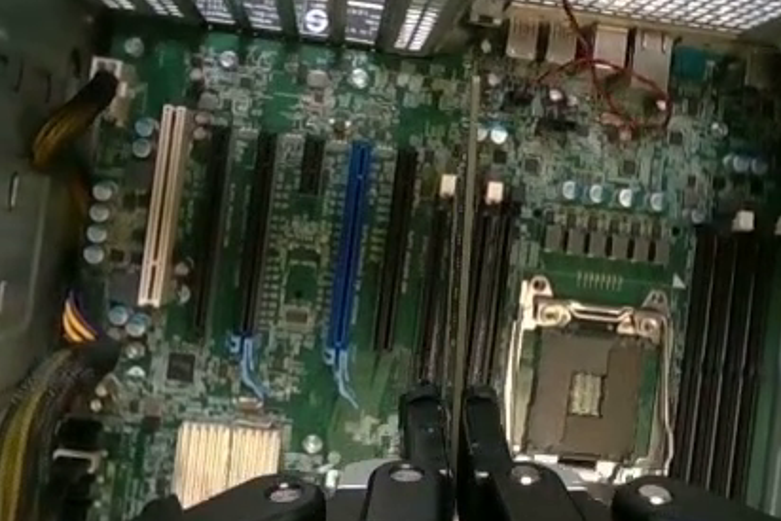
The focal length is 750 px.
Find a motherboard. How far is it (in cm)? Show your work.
Pixel: (325, 230)
Edges: (76, 285), (685, 292)
Size in the image = sqrt((685 - 76)^2 + (292 - 285)^2) = 609 px
Actual size ≈ 26.9 cm
Depth = focal length * actual size / size in the image = 750 * 26.9 / 609 = 33.1 cm
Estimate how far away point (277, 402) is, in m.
0.33
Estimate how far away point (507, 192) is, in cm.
33.8
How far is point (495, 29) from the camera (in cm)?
33.4
